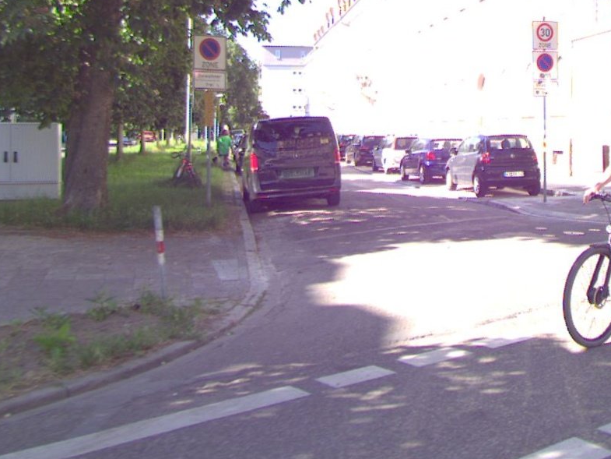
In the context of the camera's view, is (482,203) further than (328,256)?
Yes

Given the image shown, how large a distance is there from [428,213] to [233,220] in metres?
3.60

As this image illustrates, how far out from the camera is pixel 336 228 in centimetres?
1230

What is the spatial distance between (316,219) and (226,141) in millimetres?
18504

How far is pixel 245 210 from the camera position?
49.2ft

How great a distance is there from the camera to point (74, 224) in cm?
1154

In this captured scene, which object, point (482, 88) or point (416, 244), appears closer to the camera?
point (416, 244)

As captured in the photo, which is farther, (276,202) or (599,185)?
(276,202)

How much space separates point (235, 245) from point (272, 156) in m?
4.66

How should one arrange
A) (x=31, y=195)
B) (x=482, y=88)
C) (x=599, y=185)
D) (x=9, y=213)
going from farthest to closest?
1. (x=482, y=88)
2. (x=31, y=195)
3. (x=9, y=213)
4. (x=599, y=185)

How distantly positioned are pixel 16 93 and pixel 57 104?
229 centimetres

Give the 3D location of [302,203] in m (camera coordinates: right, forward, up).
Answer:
(-0.03, 16.57, 0.54)

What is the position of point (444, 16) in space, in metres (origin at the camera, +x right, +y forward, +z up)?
(6.57, 35.33, 9.65)

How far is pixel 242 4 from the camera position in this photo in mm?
13133

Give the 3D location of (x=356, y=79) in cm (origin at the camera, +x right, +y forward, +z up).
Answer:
(394, 5816, 1092)

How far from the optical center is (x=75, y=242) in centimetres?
1068

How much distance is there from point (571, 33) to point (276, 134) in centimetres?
1093

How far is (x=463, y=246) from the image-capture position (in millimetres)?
10405

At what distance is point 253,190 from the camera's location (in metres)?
15.6

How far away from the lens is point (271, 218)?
14.4 meters

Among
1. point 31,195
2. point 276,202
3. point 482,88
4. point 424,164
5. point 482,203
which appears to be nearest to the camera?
point 31,195

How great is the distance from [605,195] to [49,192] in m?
11.6

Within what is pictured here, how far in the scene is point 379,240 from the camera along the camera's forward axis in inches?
434
